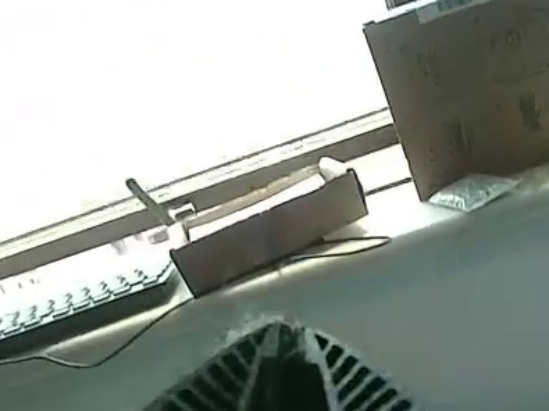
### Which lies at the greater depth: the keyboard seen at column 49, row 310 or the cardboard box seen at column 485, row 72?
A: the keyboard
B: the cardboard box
A: the keyboard

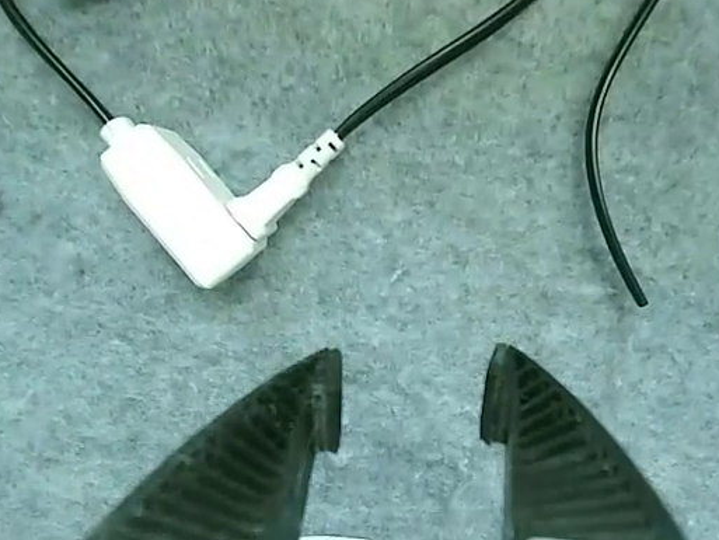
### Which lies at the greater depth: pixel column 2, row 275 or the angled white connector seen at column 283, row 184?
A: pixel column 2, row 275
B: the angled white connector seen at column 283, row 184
A: pixel column 2, row 275

